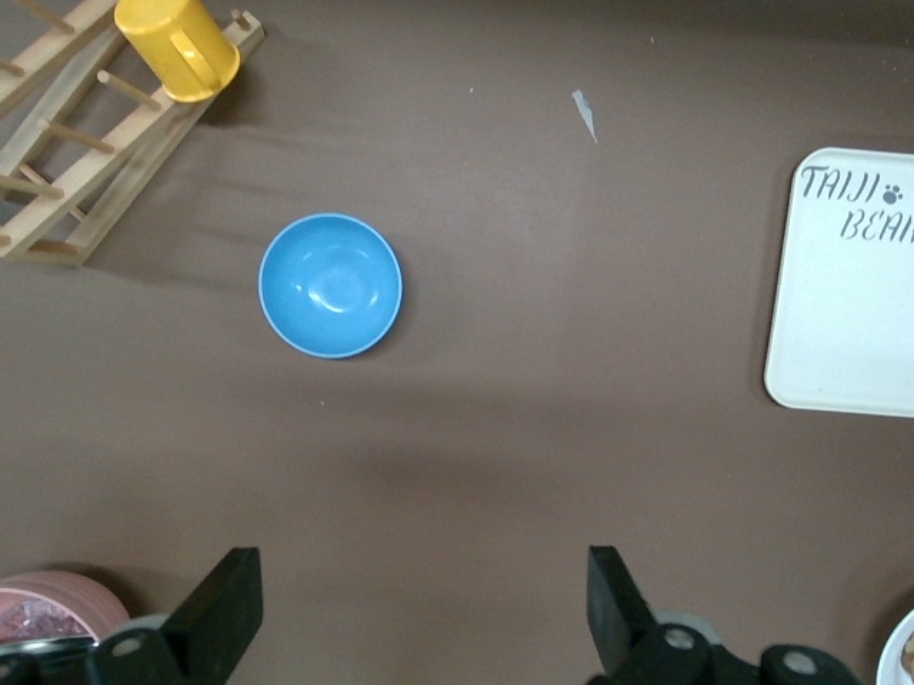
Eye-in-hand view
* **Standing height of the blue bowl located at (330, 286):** 4.2 cm
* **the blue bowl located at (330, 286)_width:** 13.6 cm
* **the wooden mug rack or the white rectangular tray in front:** the wooden mug rack
